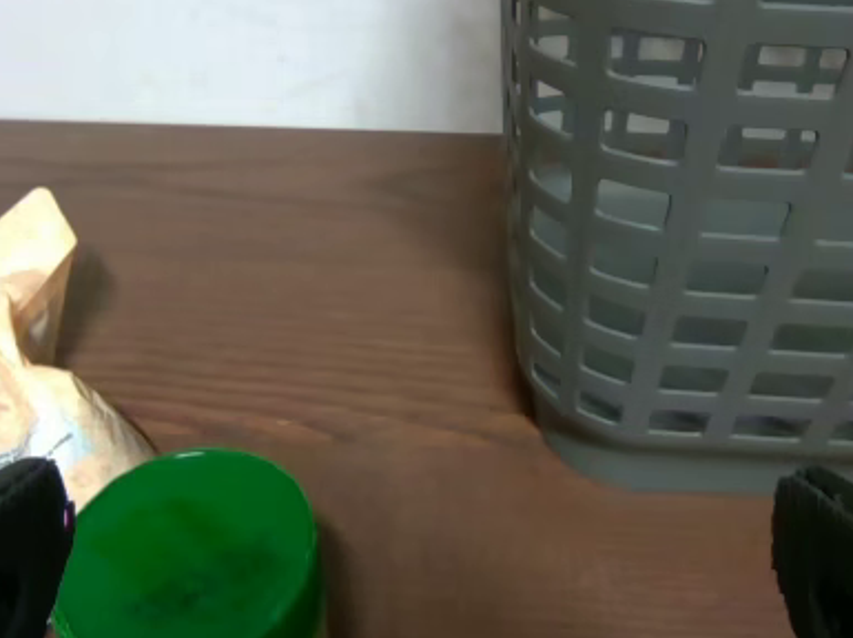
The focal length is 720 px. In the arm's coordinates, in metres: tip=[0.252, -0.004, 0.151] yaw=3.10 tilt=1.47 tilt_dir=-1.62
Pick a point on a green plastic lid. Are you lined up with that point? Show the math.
Green plastic lid: at (193, 559)
Where the gripper would land if it went straight down: below the image
Error right in the image ≈ -0.053 m
Error up in the image ≈ 0.048 m
Image right, in the arm's axes = (cos(yaw), sin(yaw)) = (cos(3.10), sin(3.10)) = (-0.999, 0.042)
Image up, in the arm's axes = (-sin(yaw), cos(yaw)) = (-0.042, -0.999)
Move = error right × image right + error up × image up = -0.053 × (-0.999, 0.042) + 0.048 × (-0.042, -0.999) = (0.051, -0.050) m
Target = tip + move = (0.252, -0.004) + (0.051, -0.050) = (0.303, -0.054) m
Length of the move = √(0.051² + (-0.050)²) = 0.071 m
Lined up (within 0.02 m)? 0.071 ≥ 0.02, so no
